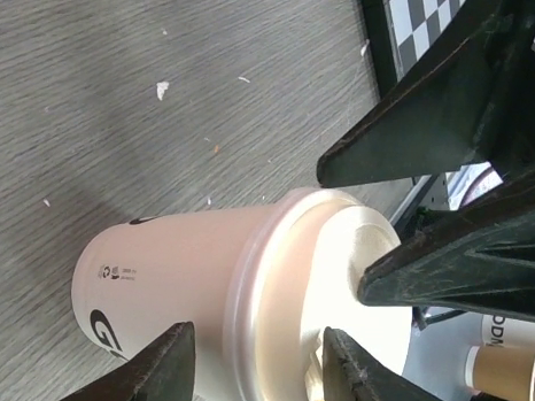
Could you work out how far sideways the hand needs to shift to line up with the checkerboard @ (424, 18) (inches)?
right by 5.8

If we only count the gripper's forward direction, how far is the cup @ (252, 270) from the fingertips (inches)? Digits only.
0.3

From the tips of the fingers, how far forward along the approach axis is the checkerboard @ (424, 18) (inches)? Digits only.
15.0

